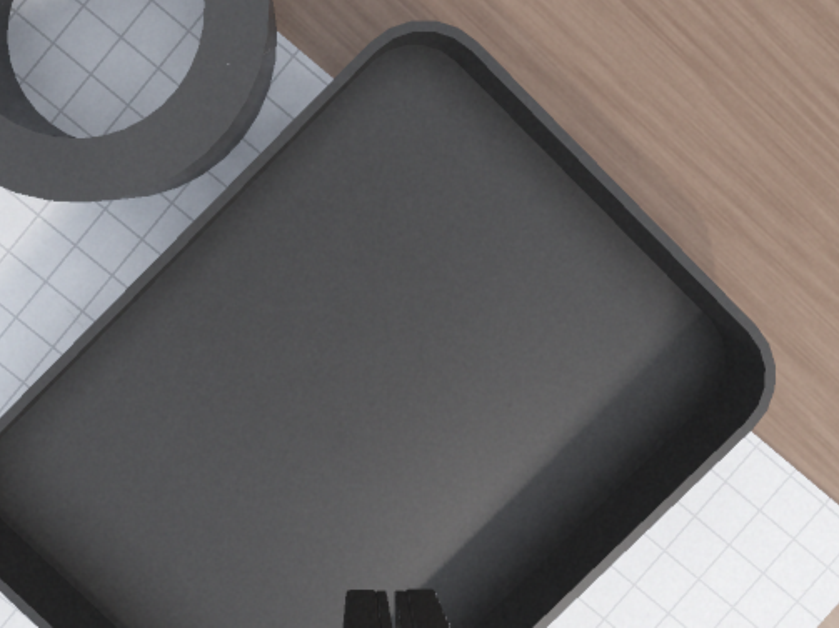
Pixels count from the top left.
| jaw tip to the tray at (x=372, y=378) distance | 13.6 cm. |
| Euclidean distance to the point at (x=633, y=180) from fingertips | 19.2 cm. |
